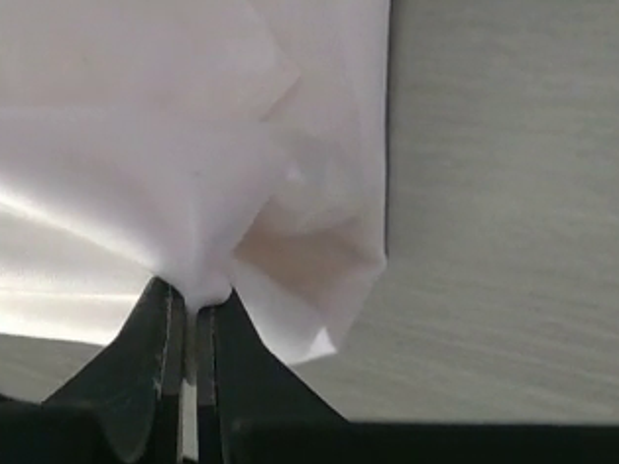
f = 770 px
- I want to know how far pixel 405,392 is from the camera. [cm] A rough figure will do. Digits only.
= 34
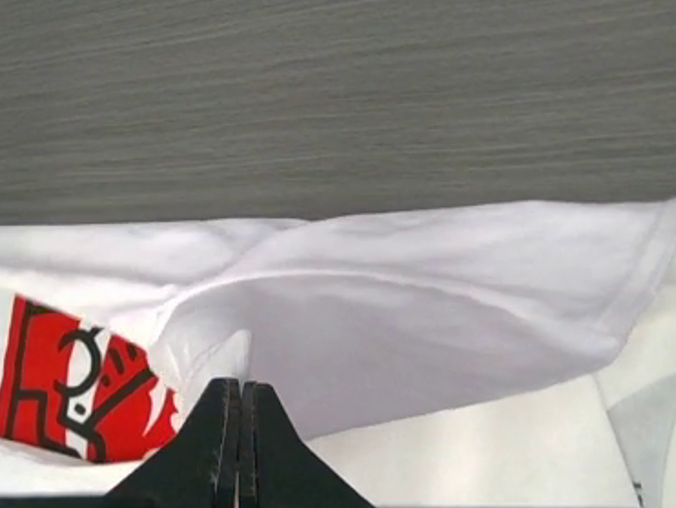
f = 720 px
- I want to know how far pixel 241,237 is from the camera. [cm] A rough figure will do. Digits only.
= 41
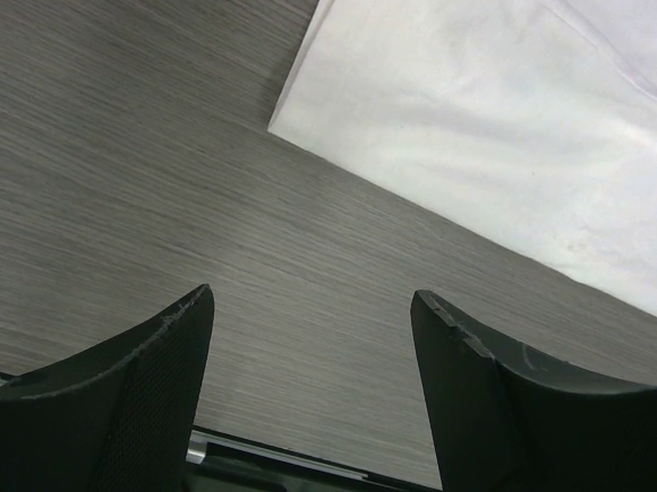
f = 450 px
- I want to know how far pixel 585,377 is from the camera. [cm] A rough figure will do. Digits only.
= 8
